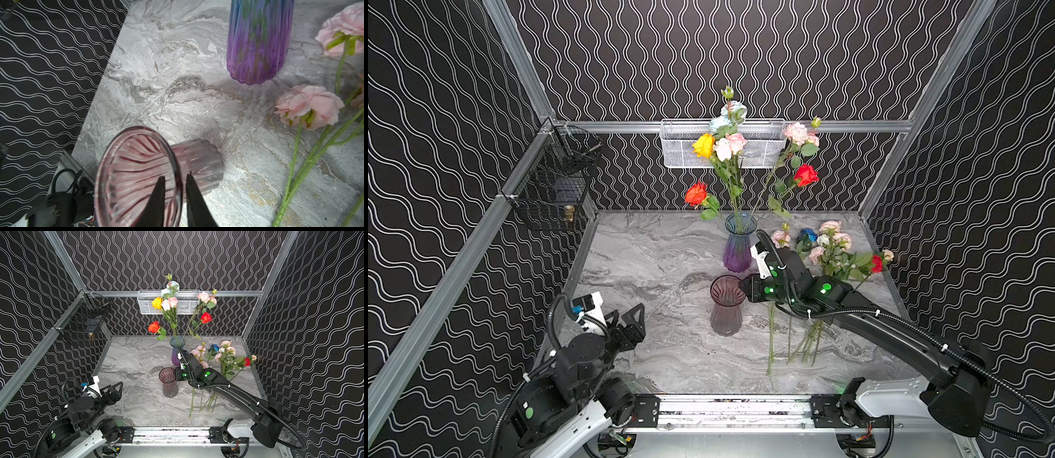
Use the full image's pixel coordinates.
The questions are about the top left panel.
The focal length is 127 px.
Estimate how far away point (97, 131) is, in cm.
49.5
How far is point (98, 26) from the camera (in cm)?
58.7
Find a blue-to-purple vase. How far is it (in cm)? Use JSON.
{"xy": [258, 39], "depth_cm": 19.5}
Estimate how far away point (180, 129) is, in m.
0.339
